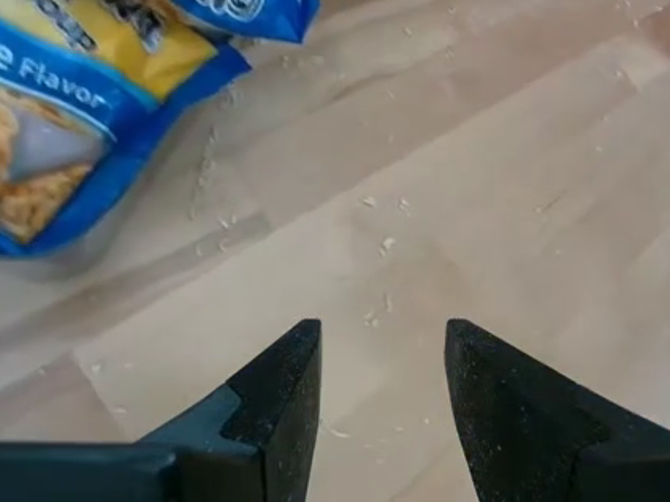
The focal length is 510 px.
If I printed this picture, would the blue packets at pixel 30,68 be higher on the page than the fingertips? Yes.
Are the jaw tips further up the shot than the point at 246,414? Yes.
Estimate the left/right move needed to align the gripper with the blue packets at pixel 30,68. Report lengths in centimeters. I'd say 11.3 cm left.
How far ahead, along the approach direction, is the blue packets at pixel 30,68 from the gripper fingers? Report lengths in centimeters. Estimated 8.5 cm.
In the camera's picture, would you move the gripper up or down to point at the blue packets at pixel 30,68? Nudge it up.
